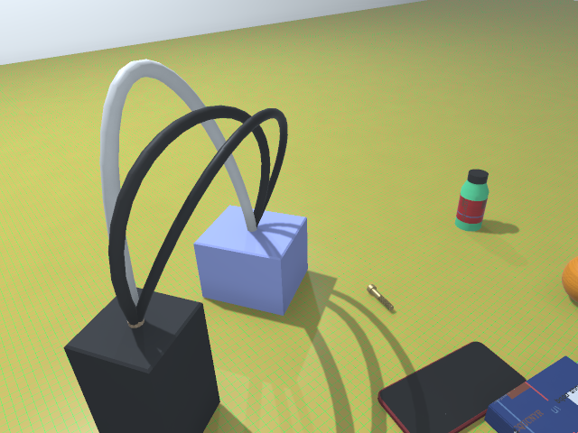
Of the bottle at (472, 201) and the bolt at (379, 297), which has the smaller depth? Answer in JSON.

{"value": "bolt"}

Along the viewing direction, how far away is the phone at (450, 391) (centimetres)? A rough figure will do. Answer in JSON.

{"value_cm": 48}

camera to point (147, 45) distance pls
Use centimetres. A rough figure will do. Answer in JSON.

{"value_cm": 234}

